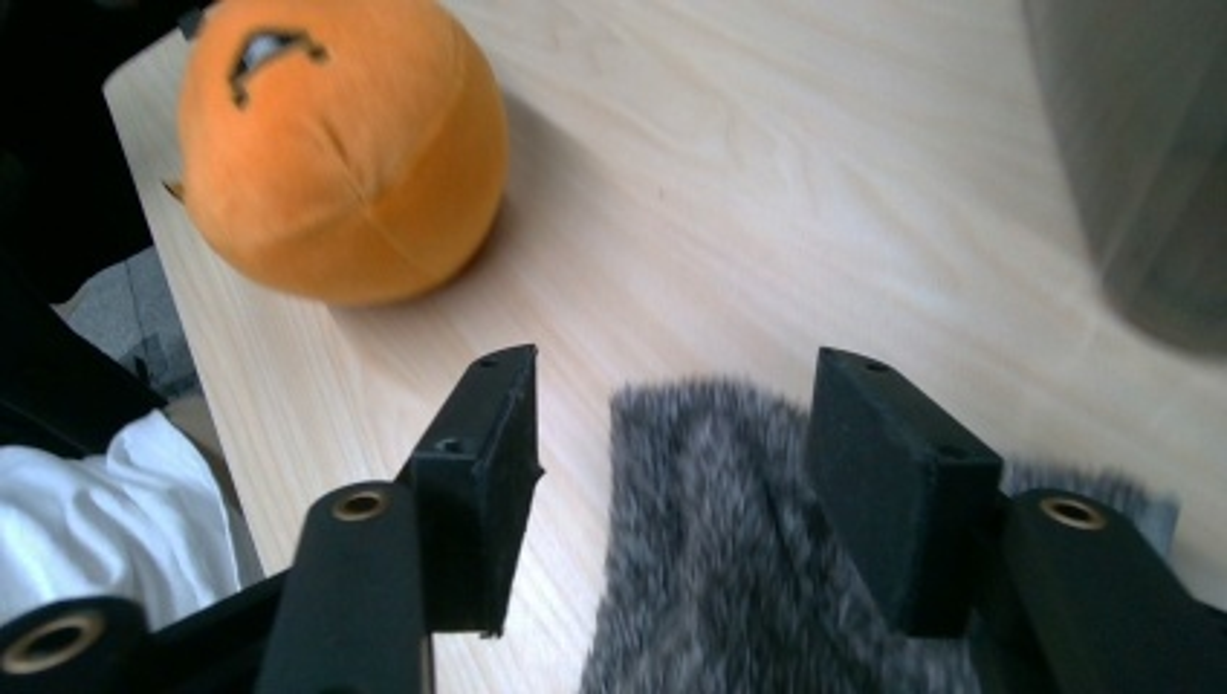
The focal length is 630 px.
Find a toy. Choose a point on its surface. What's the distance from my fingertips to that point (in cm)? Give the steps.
Where the fingertips would meet: pixel (663, 394), depth ≈ 11.2 cm
Toy: pixel (342, 120), depth ≈ 18.8 cm
Forward = object depth − fingertip depth = 18.8 − 11.2 = 7.6 cm
Right of the fingertips ≈ -9.0 cm
Down from the fingertips ≈ -7.7 cm
Total distance = √(forward² + right² + down²) = √(7.6² + (-9.0)² + (-7.7)²) = 14.1 cm
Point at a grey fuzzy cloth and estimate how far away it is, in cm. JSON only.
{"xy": [774, 573], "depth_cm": 14.5}
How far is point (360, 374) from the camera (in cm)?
25.7
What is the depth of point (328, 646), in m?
0.049
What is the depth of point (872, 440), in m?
0.084
